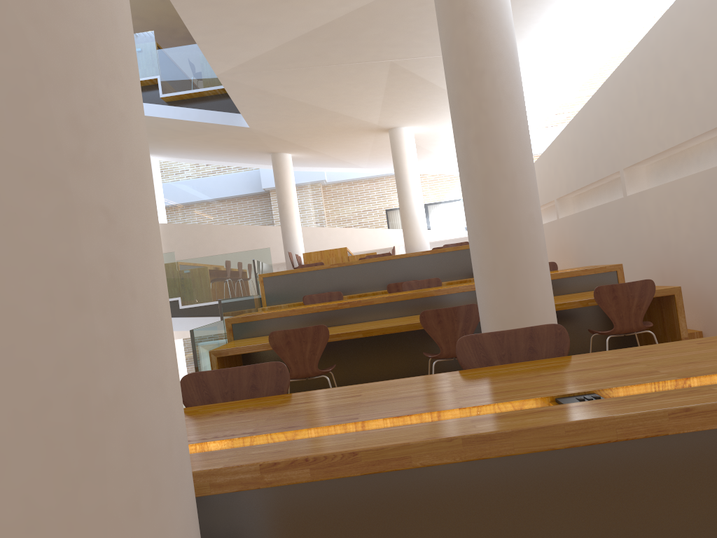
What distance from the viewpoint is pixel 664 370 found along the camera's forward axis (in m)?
1.51

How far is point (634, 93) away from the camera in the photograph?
546 centimetres

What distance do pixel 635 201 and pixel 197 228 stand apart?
36.8 ft

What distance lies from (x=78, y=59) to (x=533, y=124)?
8.94 metres

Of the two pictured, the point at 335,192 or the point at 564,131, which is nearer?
the point at 564,131

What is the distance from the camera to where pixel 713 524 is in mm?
1173

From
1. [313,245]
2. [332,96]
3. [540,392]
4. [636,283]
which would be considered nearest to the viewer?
[540,392]

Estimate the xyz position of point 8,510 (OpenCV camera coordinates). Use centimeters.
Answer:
(-42, 29, 75)

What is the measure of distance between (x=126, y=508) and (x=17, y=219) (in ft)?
1.32

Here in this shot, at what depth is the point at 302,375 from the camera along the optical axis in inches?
157

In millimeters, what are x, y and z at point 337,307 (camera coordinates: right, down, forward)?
(-164, 304, 4945)

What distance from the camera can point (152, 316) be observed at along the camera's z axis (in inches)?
36.2

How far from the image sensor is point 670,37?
186 inches

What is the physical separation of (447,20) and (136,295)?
10.2 ft

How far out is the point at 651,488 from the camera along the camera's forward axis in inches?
46.3

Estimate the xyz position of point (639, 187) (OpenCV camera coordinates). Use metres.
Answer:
(2.67, -0.77, 5.90)

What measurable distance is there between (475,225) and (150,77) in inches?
342

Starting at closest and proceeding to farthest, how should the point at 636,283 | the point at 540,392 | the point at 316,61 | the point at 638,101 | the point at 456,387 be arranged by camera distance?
the point at 540,392, the point at 456,387, the point at 636,283, the point at 638,101, the point at 316,61

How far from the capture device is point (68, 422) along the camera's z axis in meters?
0.79

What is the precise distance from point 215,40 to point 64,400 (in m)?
5.89

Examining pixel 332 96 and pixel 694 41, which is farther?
pixel 332 96

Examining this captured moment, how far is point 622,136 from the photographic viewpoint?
5.83m

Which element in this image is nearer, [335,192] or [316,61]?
[316,61]
